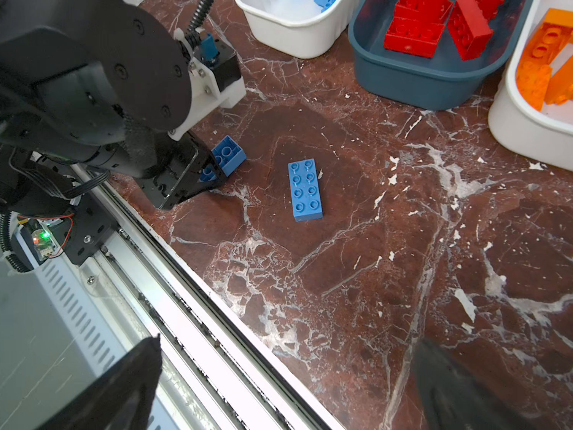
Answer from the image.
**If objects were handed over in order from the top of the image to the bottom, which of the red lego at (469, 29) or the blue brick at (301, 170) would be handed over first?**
The red lego.

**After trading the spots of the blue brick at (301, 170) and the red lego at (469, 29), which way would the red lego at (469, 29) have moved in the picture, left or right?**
Left.

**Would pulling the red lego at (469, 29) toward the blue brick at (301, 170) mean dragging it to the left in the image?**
Yes.

